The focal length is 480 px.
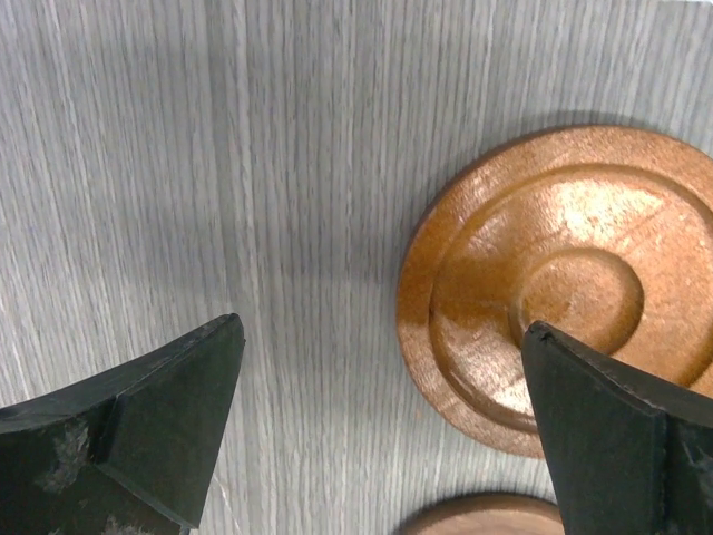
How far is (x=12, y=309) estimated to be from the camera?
172 millimetres

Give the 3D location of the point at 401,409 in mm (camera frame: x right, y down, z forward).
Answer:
(16, 51, 171)

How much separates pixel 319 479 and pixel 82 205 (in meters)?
0.128

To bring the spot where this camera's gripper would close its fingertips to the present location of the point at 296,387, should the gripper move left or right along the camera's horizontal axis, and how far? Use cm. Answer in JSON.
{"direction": "left", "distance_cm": 2.8}

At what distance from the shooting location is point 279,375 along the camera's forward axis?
0.560 ft

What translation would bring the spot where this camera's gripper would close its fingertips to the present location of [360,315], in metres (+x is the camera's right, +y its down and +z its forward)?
(-0.006, -0.004, 0.010)

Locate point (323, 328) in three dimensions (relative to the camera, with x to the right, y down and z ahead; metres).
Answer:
(-0.011, 0.020, 0.162)

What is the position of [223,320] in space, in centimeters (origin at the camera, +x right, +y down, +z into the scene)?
(-3.9, 1.6, 14.5)

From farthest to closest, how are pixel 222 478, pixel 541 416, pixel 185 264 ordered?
pixel 222 478 > pixel 185 264 > pixel 541 416

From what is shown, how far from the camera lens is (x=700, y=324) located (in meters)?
0.140

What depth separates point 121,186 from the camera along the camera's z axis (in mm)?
152

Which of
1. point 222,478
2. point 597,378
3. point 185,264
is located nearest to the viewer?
point 597,378

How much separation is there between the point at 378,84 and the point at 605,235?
0.078 metres

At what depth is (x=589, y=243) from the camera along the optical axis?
0.446 ft

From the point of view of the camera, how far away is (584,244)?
0.448 feet

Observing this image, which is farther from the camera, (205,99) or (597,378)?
(205,99)

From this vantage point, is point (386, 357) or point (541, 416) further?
point (386, 357)

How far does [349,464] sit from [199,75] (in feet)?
0.465

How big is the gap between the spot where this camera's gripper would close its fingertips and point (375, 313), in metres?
0.010

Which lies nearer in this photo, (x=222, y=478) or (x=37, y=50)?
(x=37, y=50)

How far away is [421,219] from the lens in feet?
0.462

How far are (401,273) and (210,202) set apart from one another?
0.063 m

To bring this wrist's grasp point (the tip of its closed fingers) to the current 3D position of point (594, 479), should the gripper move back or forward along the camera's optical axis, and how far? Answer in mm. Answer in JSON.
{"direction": "back", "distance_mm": 54}

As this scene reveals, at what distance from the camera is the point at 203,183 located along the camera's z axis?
5.87 inches

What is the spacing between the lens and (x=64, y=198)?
0.511 ft

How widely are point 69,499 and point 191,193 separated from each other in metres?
0.097

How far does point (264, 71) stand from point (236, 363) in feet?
0.280
